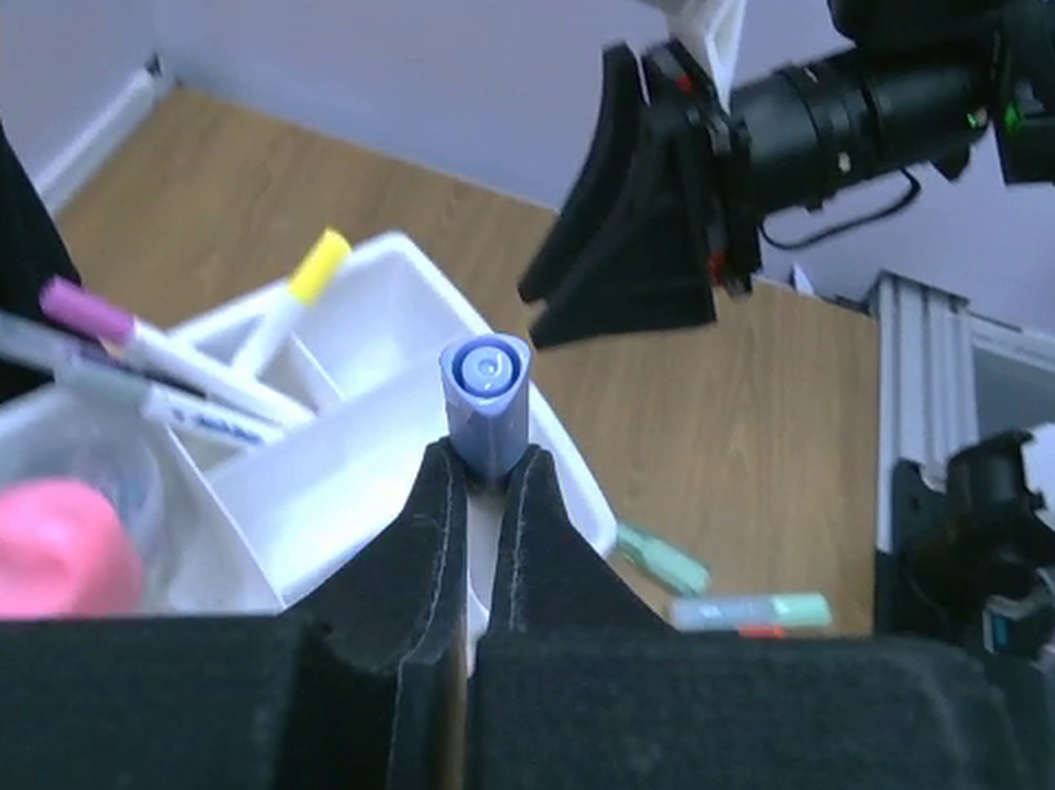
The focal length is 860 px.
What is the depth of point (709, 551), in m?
0.631
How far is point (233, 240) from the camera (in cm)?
71.7
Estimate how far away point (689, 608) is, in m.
0.588
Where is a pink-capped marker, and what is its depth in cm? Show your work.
Pixel: (73, 306)
Opposite edges: (42, 292), (299, 425)
Size in the image = √((299 - 42)² + (425 - 292)²) = 289 px
Real size ≈ 10.5 cm
Distance = focal length · real size / size in the image = 860 · 10.5 / 289 = 31.2 cm
